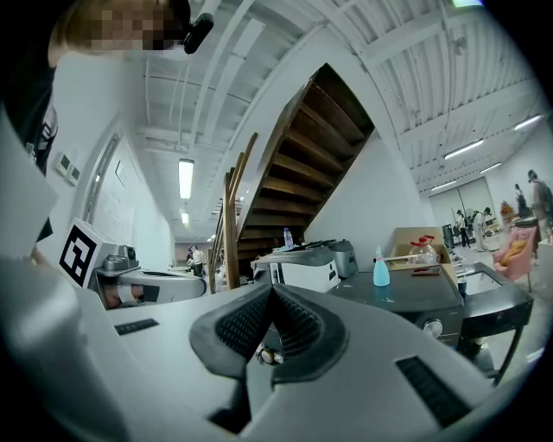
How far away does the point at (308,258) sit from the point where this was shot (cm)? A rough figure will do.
89 cm
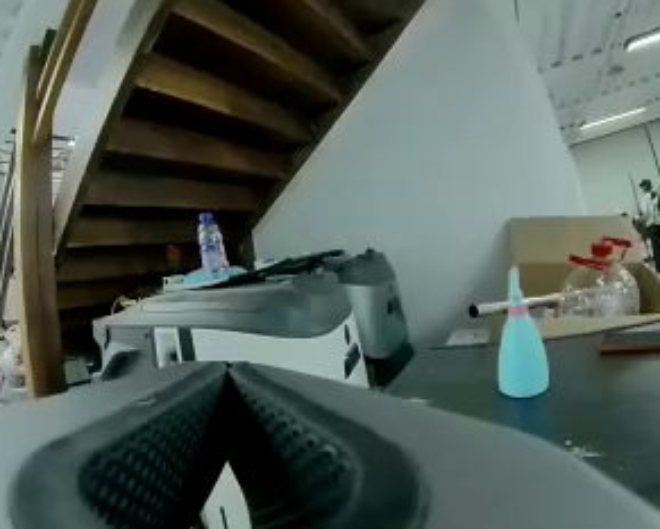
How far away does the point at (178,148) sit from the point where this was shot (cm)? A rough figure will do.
131 cm
